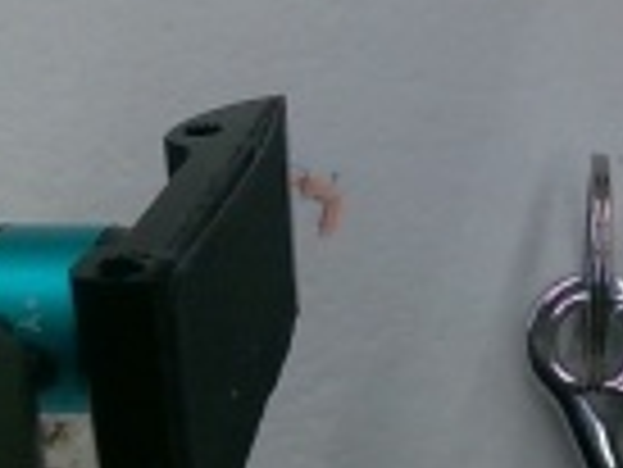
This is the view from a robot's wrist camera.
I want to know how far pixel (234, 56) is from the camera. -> 6.3 inches.
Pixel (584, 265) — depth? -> 5.5 inches.
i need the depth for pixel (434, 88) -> 6.0 inches.
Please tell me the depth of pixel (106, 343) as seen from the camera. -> 2.9 inches.
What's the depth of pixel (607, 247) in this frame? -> 5.4 inches.
